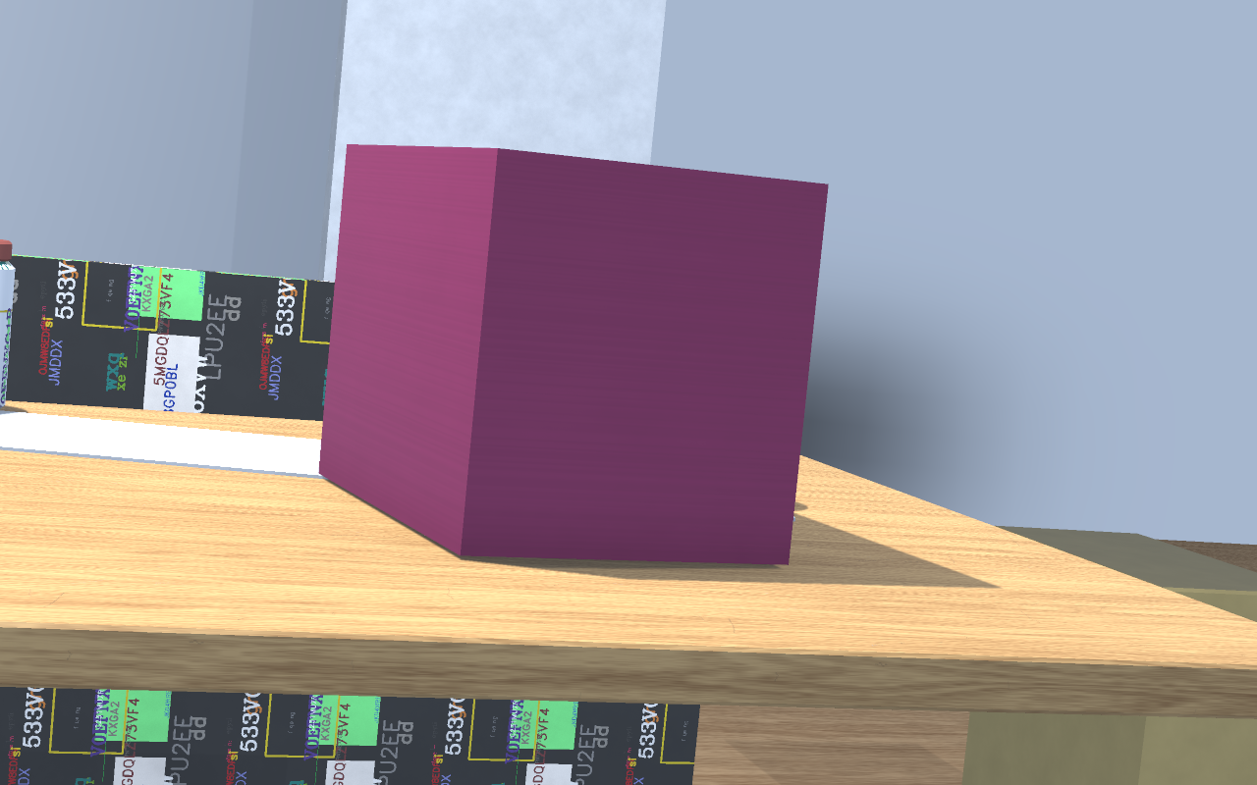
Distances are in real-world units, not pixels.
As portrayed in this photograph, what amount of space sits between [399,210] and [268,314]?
0.675 meters

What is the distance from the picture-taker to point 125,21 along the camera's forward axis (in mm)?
4770

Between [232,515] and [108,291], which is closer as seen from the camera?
[232,515]

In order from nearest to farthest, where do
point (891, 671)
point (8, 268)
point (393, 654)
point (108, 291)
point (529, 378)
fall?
point (393, 654) → point (891, 671) → point (529, 378) → point (8, 268) → point (108, 291)

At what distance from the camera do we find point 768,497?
1.217 m

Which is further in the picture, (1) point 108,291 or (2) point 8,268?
(1) point 108,291

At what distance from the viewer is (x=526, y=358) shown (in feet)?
3.773

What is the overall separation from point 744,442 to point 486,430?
0.510 ft

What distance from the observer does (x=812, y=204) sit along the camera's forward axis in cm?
120.7

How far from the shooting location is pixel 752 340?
47.32 inches

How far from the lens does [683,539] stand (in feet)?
3.935

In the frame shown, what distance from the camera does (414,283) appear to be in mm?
1250

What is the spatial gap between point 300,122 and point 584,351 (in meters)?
4.376

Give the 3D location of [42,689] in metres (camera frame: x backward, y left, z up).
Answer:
(-1.911, 0.526, -0.267)

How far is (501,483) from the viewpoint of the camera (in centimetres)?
115.3

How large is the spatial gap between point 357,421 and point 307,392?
622mm

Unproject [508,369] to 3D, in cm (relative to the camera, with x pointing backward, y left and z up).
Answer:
(-114.7, 6.5, 1.2)

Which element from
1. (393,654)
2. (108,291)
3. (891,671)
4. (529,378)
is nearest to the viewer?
(393,654)

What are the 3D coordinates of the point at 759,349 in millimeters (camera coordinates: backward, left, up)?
(-1204, -74, 24)

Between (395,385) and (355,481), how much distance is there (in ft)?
0.315

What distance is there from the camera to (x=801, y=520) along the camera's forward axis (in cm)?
144.0

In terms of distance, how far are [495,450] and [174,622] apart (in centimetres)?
27.1

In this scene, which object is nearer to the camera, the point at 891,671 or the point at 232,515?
the point at 891,671
